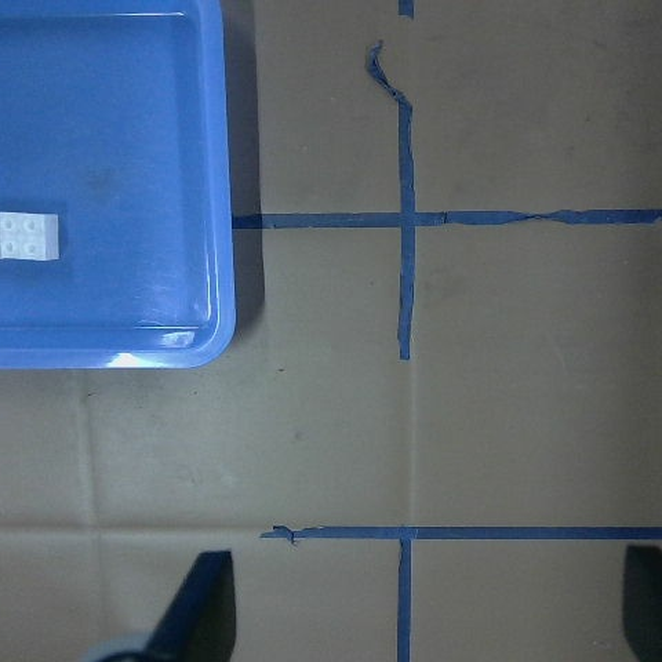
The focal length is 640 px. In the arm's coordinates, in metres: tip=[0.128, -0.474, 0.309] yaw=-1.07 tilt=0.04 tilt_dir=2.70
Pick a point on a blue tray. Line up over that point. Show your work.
Blue tray: pixel (79, 109)
Going straight down, the gripper lands at: (410, 359)
Error right in the picture ≈ -0.229 m
Error up in the picture ≈ 0.182 m
Picture right, in the arm's axes = (cos(yaw), sin(yaw)) = (cos(-1.07), sin(-1.07)) = (0.480, -0.877)
Picture up, in the arm's axes = (-sin(yaw), cos(yaw)) = (0.877, 0.480)
Move = error right · picture right + error up · picture up = -0.229 · (0.480, -0.877) + 0.182 · (0.877, 0.480) = (0.050, 0.288) m
Target = tip + move = (0.128, -0.474) + (0.050, 0.288) = (0.178, -0.186) m
Length of the move = √(0.050² + 0.288²) = 0.292 m
Already lined up (within 0.02 m)? 0.292 ≥ 0.02, so no
